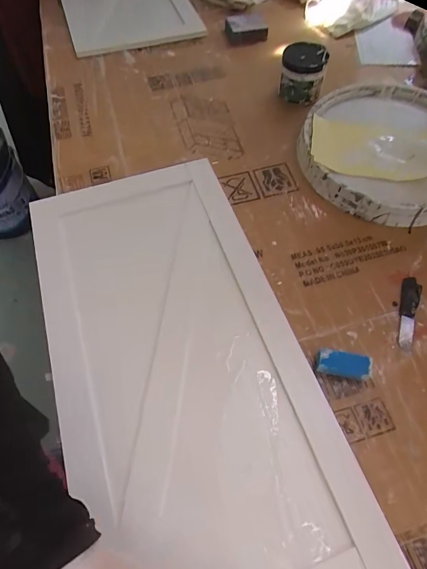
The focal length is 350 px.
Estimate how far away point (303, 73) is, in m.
0.614
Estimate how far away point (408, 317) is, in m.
0.473
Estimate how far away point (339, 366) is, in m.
0.425
